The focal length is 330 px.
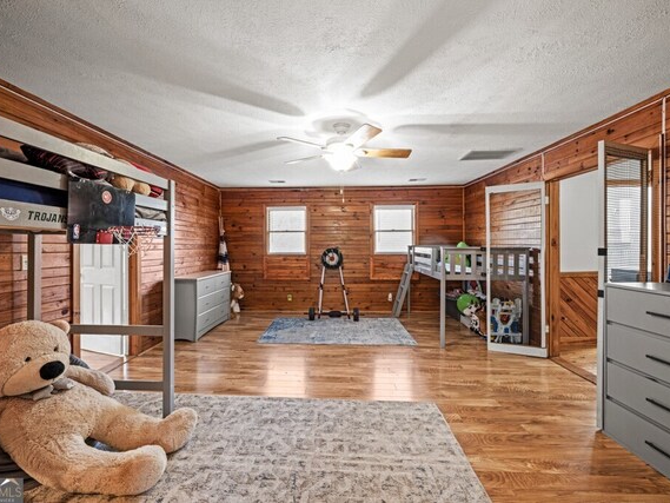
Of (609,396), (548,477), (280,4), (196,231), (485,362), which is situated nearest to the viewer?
(280,4)

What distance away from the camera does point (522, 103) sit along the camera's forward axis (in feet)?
8.67

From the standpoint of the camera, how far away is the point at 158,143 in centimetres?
353

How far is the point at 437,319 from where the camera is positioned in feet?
18.7

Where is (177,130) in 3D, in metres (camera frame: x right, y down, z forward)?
(-1.50, -1.15, 3.13)

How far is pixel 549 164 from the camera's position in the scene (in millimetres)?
3888

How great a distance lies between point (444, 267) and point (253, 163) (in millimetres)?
2811

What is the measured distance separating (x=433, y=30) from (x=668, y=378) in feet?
7.40

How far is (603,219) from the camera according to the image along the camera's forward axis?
2.29m

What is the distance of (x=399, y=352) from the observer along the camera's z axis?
3941 millimetres

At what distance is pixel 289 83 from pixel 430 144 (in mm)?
1981

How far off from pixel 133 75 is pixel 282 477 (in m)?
2.58

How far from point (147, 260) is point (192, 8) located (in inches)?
130

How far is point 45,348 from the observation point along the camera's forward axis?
1.72 m

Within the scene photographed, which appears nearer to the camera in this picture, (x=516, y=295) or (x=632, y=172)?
(x=632, y=172)

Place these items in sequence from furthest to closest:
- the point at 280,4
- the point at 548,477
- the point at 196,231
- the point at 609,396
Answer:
the point at 196,231 → the point at 609,396 → the point at 548,477 → the point at 280,4

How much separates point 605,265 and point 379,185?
4.17 meters

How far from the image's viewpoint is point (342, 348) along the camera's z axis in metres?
4.13

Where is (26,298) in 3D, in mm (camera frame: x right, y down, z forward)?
(-2358, 361, 2474)

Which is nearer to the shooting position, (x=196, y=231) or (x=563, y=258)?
(x=563, y=258)

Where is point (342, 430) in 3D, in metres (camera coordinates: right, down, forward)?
(0.04, 1.20, 2.24)

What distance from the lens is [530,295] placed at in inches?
166
